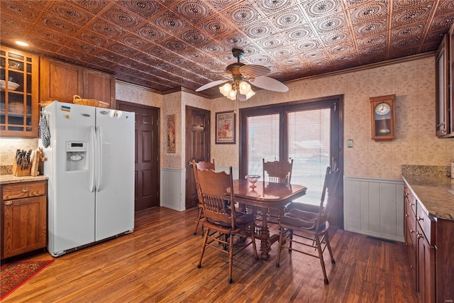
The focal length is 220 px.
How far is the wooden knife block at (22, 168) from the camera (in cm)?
266.0
